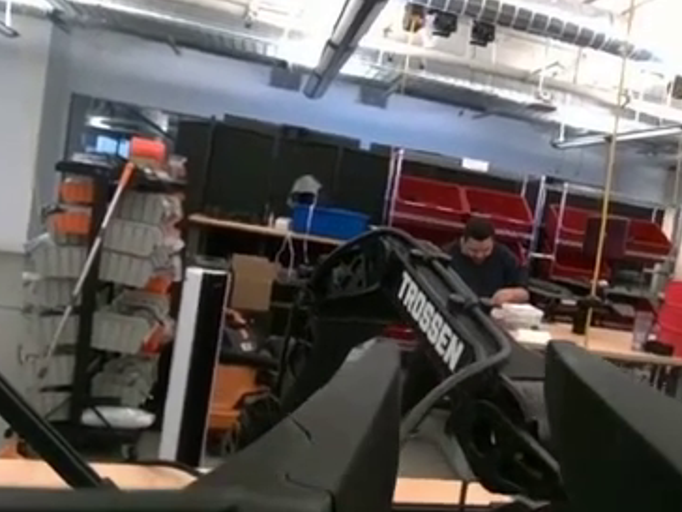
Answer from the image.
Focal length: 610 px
[request] Point column 386, row 263: less than 0.2 m from camera? Answer yes or no.
[reply] No.
[request] Give me the depth of point column 325, row 165. I need it in m.
[reply] 4.21 m.
[request] I'd like the distance from the camera to point column 542, row 55. I need it in m.
[reply] 4.54 m.
[request] Please tell me the depth of point column 450, row 90 as seen from the camera. I need it in m.
[reply] 4.93 m.
[request] How far from the camera would you say point column 508, row 441 is (m)?
[reply] 0.27 m.
